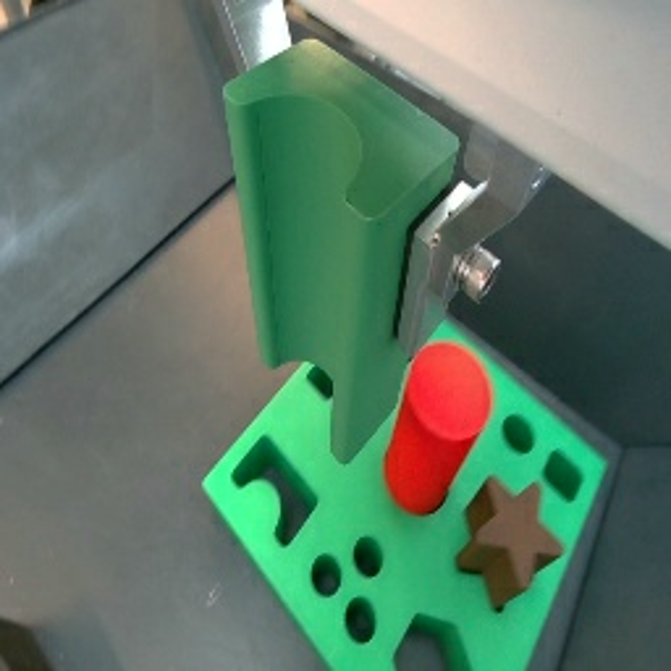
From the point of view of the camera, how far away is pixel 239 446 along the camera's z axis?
1.069ft

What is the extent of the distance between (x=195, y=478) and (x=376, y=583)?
0.575ft

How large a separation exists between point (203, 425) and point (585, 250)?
0.362 metres

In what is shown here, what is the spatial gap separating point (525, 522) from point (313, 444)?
156 millimetres

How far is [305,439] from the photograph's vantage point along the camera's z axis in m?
0.330

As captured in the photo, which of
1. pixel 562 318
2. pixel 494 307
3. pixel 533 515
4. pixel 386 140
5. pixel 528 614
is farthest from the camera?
pixel 494 307

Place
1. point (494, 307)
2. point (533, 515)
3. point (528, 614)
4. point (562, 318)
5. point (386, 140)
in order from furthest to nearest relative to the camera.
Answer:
point (494, 307) → point (562, 318) → point (528, 614) → point (533, 515) → point (386, 140)

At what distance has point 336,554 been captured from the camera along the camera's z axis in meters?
0.293

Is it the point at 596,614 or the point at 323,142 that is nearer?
the point at 323,142

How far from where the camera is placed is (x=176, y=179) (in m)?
0.495

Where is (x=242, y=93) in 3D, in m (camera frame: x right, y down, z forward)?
(-0.026, -0.055, 0.122)

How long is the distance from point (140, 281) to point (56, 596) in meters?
0.245

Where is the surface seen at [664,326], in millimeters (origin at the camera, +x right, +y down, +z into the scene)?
(275, -6, 331)

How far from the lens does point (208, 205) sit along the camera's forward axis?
20.40 inches

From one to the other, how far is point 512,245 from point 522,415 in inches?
4.81

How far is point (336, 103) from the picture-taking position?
118mm

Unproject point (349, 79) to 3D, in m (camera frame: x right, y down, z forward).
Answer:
(0.007, -0.058, 0.123)

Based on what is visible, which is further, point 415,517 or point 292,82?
point 415,517

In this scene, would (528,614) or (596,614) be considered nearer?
(528,614)

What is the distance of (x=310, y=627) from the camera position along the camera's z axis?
271 mm

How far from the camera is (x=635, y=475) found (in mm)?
359

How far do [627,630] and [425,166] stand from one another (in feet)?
1.074

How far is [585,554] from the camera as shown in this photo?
343mm
